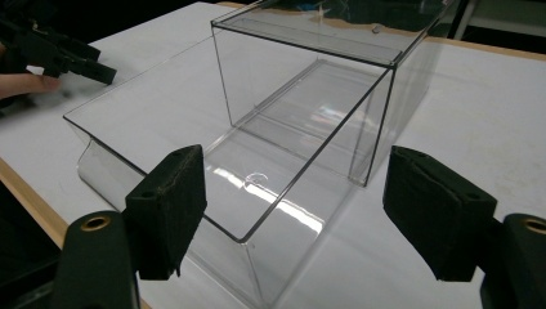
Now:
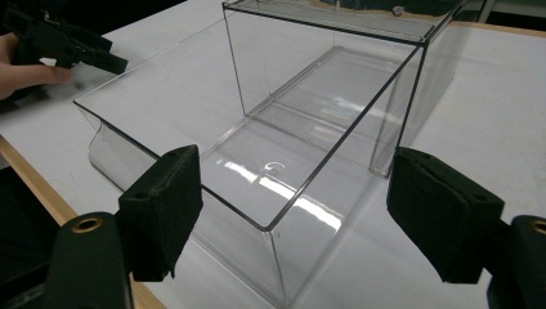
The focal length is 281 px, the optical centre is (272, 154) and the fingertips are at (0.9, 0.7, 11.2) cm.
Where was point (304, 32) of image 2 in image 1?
[287, 49]
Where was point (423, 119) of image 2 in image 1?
[398, 130]
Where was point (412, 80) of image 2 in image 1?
[384, 97]
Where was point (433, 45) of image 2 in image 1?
[403, 65]
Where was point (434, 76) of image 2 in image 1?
[408, 90]
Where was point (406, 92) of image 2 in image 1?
[379, 108]
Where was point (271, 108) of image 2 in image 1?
[255, 120]
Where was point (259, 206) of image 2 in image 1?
[242, 215]
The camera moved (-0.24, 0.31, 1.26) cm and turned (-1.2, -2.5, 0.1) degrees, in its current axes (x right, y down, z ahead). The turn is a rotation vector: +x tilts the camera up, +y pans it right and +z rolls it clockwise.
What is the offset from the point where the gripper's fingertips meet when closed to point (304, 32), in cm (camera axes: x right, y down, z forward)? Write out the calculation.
In image 1: (287, 49)
Lens distortion: small, but there's too little parallax to triangulate reliably
Depth: about 22.8 cm
Right of the camera = (x - centre x) * depth / focal length = (304 - 272) * 22.8 / 281 = 2.6 cm
Down from the camera = (y - centre y) * depth / focal length = (32 - 154) * 22.8 / 281 = -9.9 cm
From the fingertips = (right, down, depth) - fingertips = (2.6, -9.9, 22.8) - (0.9, 0.7, 11.2) = (1.7, -10.6, 11.6) cm
Would the fingertips close on that exact spot? no
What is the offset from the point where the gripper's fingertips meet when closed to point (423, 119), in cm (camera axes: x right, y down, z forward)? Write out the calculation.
In image 1: (398, 130)
Lens distortion: small
With the camera's turn undone = (398, 130) rotated by (1.2, 2.5, -0.1) degrees = (413, 123)
Shift in x = 413 - 423 = -10 px
Pixels from centre = 413 - 272 = 141 px
Depth = (focal length * move right - pixels from centre * move ahead) / shift = (281 * (-0.24) - 141 * 1.26) / (-10) = (-67.44 - 177.66) / (-10) = -245.1 / (-10) = 24.5 cm
Right of the camera = (x - centre x) * depth / focal length = (423 - 272) * 24.5 / 281 = 13.2 cm
Down from the camera = (y - centre y) * depth / focal length = (119 - 154) * 24.5 / 281 = -3.1 cm
From the fingertips = (right, down, depth) - fingertips = (13.2, -3.1, 24.5) - (0.9, 0.7, 11.2) = (12.3, -3.8, 13.3) cm
Would the fingertips close on that exact spot? no
